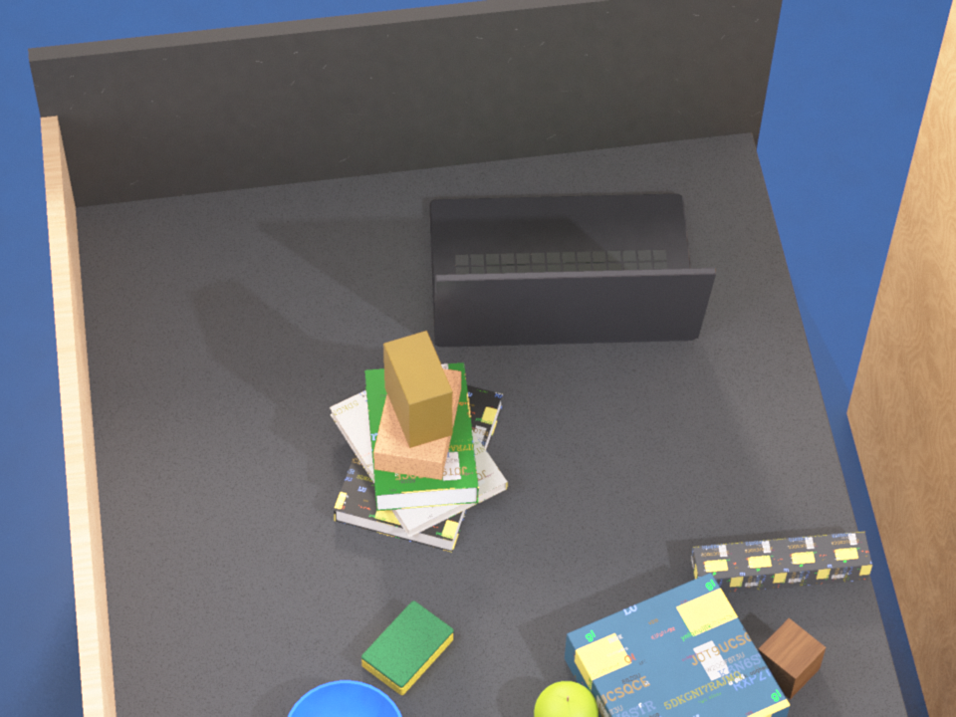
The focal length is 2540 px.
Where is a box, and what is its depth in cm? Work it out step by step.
Location: (784, 562)
Opposite edges: (692, 571), (869, 555)
Size in the image = √((869 - 692)² + (571 - 555)²) = 178 px
Physical size ≈ 20.6 cm
Distance from the camera = focal length · physical size / size in the image = 2540 · 20.6 / 178 = 294.0 cm
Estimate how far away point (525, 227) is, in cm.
318.9
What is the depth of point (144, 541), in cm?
294.8
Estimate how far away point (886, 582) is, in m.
3.809
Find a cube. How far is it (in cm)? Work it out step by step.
Location: (792, 657)
Opposite edges: (769, 637), (811, 677)
Size in the image = √((811 - 769)² + (677 - 637)²) = 58 px
Physical size ≈ 6.5 cm
Distance from the camera = focal length · physical size / size in the image = 2540 · 6.5 / 58 = 284.7 cm
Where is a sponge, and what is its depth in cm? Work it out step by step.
Location: (407, 647)
Opposite edges: (379, 678), (435, 616)
Size in the image = √((435 - 379)² + (678 - 616)²) = 84 px
Physical size ≈ 9.7 cm
Distance from the camera = focal length · physical size / size in the image = 2540 · 9.7 / 84 = 293.3 cm
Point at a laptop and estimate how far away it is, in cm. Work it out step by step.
Location: (565, 248)
Opposite edges: (432, 273), (691, 266)
Size in the image = √((691 - 432)² + (273 - 266)²) = 259 px
Physical size ≈ 32.2 cm
Distance from the camera = focal length · physical size / size in the image = 2540 · 32.2 / 259 = 315.8 cm
